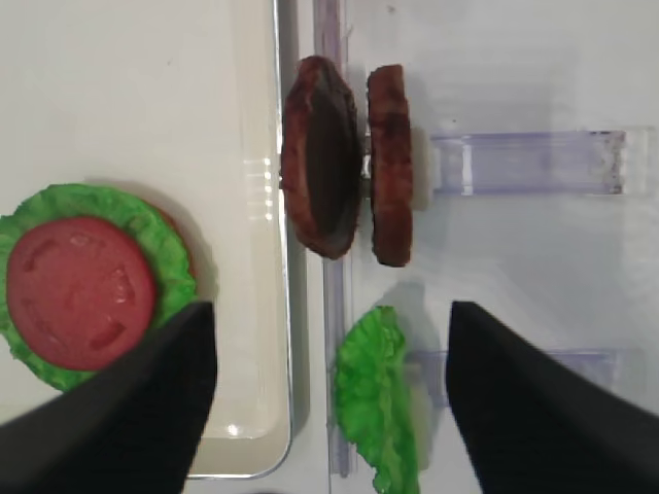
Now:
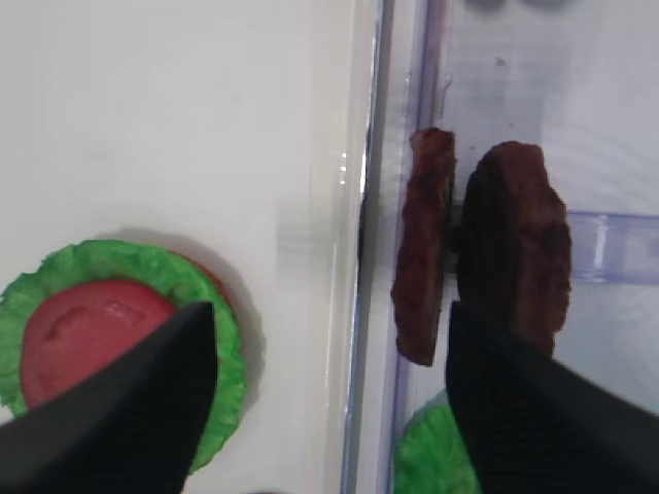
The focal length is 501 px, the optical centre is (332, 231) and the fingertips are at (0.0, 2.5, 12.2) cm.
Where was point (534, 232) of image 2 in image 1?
[380, 122]
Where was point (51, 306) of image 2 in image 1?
[27, 241]
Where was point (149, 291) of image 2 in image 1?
[108, 225]
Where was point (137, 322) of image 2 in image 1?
[99, 250]
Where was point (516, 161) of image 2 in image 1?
[379, 76]
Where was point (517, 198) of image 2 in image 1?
[371, 100]
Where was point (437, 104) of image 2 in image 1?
[341, 50]
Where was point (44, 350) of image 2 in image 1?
[25, 279]
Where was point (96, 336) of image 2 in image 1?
[66, 264]
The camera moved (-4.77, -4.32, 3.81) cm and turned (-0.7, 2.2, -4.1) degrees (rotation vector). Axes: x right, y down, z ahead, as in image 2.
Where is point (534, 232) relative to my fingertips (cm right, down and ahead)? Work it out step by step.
Same point in image 1: (380, 122)
Lens distortion: small
Without the rotation = (380, 122) rotated by (0.7, -2.2, 4.1) degrees = (369, 119)
Shift in x = 369 − 534 = -165 px
Pixels from centre = 369 − 332 = 37 px
Depth = (focal length × move right − pixels from centre × move ahead) ÷ shift = (501 × (-4.77) − 37 × 3.81) ÷ (-165) = (-2389.77 − 140.97) ÷ (-165) = -2530.74 ÷ (-165) = 15.3 cm
Right of the camera = (x − centre x) × depth ÷ focal length = (534 − 332) × 15.3 ÷ 501 = 6.2 cm
Down from the camera = (y − centre y) × depth ÷ focal length = (232 − 231) × 15.3 ÷ 501 = 0.0 cm
Offset = (right, down, depth) − fingertips = (6.2, 0.0, 15.3) − (0.0, 2.5, 12.2) = (6.2, -2.5, 3.1) cm
Between the fingers? no
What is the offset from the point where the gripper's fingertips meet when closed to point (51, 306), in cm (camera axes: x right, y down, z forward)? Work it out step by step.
Same point in image 1: (27, 241)
Lens distortion: small
Without the rotation = (27, 241) rotated by (0.7, -2.2, 4.1) degrees = (0, 212)
Shift in y = 212 − 306 = -94 px
Pixels from centre = 212 − 231 = -19 px
Depth = (focal length × move down − pixels from centre × move ahead) ÷ shift = (501 × (-4.32) − (-19) × 3.81) ÷ (-94) = (-2164.32 − (-72.39)) ÷ (-94) = -2091.93 ÷ (-94) = 22.3 cm
Right of the camera ≈ -12.4 cm
Down from the camera ≈ 3.3 cm
Offset = (right, down, depth) − fingertips = (-12.4, 3.3, 22.3) − (0.0, 2.5, 12.2) = (-12.4, 0.8, 10.1) cm
Between the fingers? no
